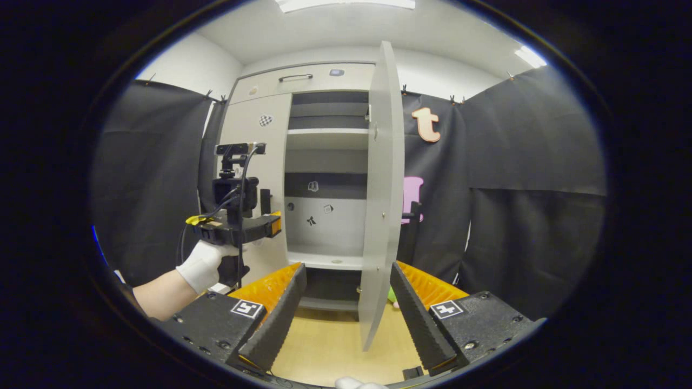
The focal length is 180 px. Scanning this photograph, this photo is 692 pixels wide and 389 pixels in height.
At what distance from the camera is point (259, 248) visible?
486 mm

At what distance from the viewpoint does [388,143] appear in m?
0.22

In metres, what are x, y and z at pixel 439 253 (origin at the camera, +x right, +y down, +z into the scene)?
(0.653, 0.440, 1.041)

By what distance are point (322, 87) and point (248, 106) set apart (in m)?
0.26

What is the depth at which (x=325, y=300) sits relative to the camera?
618mm

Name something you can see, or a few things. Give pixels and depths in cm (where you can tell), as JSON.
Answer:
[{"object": "light wooden floor", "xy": [330, 346]}, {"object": "double-door shoe cabinet", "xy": [302, 86], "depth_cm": 43.1}]

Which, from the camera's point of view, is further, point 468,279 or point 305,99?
point 468,279

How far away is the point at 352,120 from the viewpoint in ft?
2.33

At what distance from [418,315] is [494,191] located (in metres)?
1.08

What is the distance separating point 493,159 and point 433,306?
3.622ft

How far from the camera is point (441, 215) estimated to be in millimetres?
1013

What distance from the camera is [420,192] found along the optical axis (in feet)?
3.30

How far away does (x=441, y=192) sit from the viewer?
1001 millimetres

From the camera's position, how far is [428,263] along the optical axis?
1.06 metres

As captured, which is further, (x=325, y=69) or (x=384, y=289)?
(x=325, y=69)

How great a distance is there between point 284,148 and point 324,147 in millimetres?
227

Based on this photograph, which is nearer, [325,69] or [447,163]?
[325,69]

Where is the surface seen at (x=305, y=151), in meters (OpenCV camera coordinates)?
(-0.190, -0.245, 0.743)
